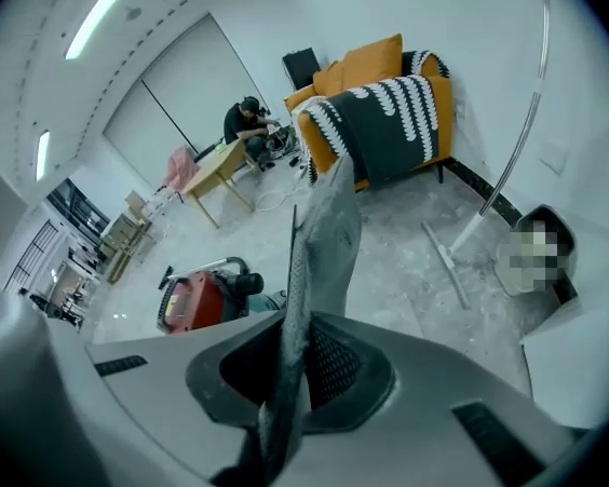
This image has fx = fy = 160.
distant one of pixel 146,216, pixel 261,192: pixel 146,216
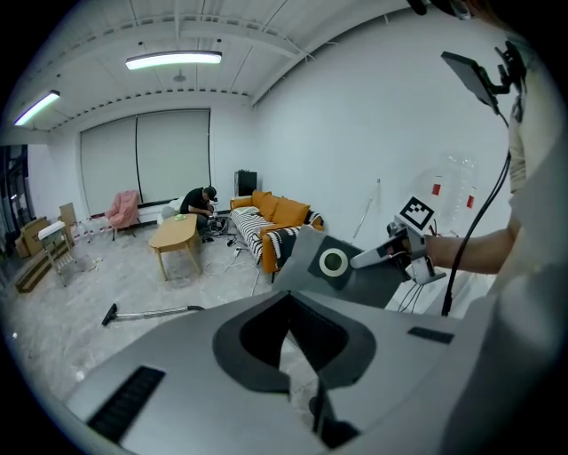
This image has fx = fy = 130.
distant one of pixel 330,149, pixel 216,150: pixel 216,150
